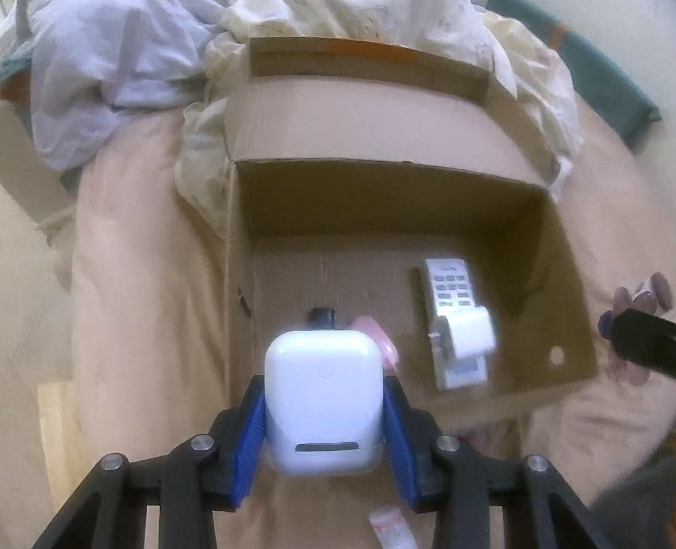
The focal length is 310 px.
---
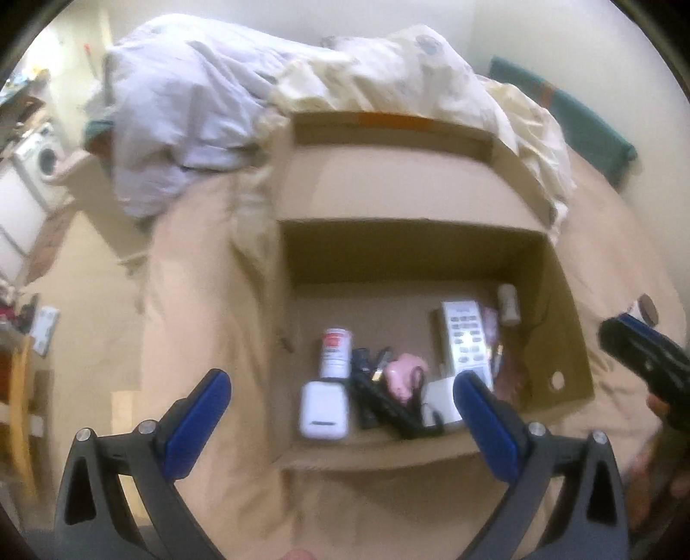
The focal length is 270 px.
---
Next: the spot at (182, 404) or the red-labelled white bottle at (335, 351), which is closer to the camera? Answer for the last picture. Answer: the spot at (182, 404)
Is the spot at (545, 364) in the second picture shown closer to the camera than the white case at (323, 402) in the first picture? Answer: no
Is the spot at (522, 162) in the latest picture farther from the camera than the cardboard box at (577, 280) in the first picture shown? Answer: yes
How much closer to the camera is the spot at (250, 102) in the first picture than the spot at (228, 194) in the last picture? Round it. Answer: 14 cm
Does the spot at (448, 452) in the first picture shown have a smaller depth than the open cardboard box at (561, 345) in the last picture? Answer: yes
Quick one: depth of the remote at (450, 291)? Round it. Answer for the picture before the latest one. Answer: approximately 28 cm
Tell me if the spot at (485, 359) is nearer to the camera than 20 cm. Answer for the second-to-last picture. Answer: no
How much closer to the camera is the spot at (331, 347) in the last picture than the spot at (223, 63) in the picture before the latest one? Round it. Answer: 5 cm
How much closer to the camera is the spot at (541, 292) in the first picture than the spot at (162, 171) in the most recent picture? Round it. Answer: 7 cm
